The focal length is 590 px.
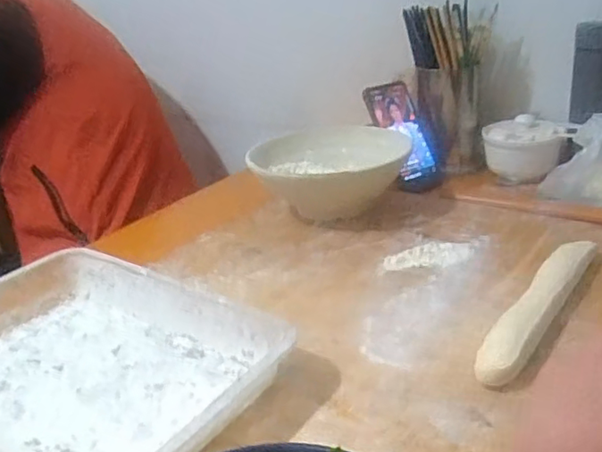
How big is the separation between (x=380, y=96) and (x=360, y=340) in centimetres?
49.8

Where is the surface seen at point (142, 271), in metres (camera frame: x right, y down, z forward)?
(-0.153, 0.044, 0.574)

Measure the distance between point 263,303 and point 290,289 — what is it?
0.038m

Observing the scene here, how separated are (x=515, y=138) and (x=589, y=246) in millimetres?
325

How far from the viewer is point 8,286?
59.5 centimetres

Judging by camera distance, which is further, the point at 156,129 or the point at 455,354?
the point at 156,129

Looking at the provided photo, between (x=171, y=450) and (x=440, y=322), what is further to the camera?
(x=440, y=322)

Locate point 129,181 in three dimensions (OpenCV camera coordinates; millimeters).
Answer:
(-345, -89, 1198)

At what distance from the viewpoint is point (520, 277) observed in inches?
23.89

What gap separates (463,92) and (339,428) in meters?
0.680

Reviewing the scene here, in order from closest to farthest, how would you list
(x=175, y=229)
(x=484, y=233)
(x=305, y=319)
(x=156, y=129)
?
(x=305, y=319)
(x=484, y=233)
(x=175, y=229)
(x=156, y=129)

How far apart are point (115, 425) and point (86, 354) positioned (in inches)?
4.24

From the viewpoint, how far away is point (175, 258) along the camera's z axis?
735mm

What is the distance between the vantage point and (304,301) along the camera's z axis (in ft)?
1.983

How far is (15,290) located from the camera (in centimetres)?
59.7

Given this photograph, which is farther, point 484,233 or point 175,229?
point 175,229

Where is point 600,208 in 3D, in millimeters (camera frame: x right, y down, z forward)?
(379, -22, 751)

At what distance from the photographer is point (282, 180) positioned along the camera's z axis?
0.716 meters

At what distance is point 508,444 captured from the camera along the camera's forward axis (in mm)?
401

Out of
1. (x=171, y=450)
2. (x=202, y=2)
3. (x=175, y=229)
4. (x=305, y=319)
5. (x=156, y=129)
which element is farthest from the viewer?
(x=202, y=2)

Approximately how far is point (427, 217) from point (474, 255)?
12.0 centimetres

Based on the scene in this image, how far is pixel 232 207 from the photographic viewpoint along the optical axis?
958 millimetres

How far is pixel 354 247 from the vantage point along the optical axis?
70.6 centimetres
